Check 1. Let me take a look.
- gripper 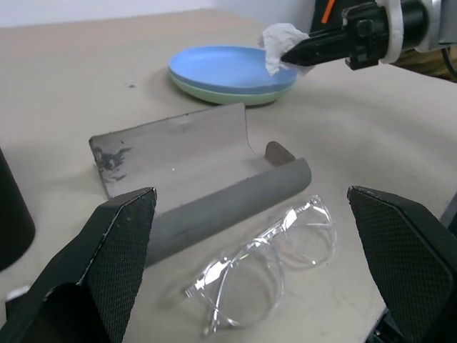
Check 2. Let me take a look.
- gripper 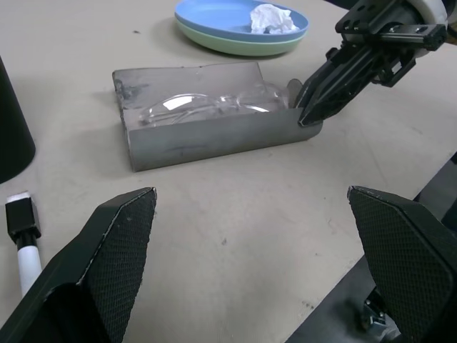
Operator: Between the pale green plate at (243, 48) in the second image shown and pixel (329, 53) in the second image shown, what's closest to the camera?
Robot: It looks like pixel (329, 53) in the second image shown is nearer.
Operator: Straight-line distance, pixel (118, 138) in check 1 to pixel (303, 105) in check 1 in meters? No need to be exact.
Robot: ~0.26 m
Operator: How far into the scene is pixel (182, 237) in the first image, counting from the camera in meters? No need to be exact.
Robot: The camera is 0.18 m from pixel (182, 237) in the first image.
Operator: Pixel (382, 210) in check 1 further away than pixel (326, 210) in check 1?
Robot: No
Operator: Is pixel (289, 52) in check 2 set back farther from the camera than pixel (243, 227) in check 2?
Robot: Yes
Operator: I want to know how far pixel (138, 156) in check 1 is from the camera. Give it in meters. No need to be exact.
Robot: 0.24 m.
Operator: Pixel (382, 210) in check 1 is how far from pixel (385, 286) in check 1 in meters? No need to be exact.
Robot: Around 0.02 m.
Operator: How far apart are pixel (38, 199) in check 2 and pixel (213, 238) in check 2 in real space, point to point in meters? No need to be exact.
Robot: Close to 0.11 m.
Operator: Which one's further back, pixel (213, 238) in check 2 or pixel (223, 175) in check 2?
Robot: Pixel (223, 175) in check 2, I'd say.
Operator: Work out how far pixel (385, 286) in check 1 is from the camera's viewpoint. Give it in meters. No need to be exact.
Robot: 0.08 m, roughly.
